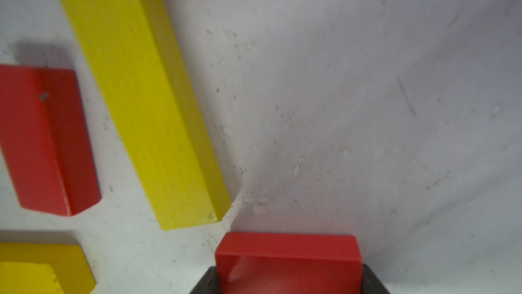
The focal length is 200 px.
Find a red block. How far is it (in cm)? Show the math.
Position in the image: (283, 274)
Edge pixels: (216, 268), (361, 278)
Span in the image = √((361 - 216)² + (278 - 268)²) = 145 px
Real span ≈ 6.1 cm
Distance = focal length × real span / span in the image = 200 × 6.1 / 145 = 8.4 cm
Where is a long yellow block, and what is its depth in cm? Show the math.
Position in the image: (117, 13)
Edge pixels: (110, 113), (188, 78)
Span in the image = √((188 - 110)² + (113 - 78)²) = 85 px
Real span ≈ 3.1 cm
Distance = focal length × real span / span in the image = 200 × 3.1 / 85 = 7.3 cm
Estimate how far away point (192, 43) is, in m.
0.08
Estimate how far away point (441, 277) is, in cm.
9.4
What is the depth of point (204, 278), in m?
0.09
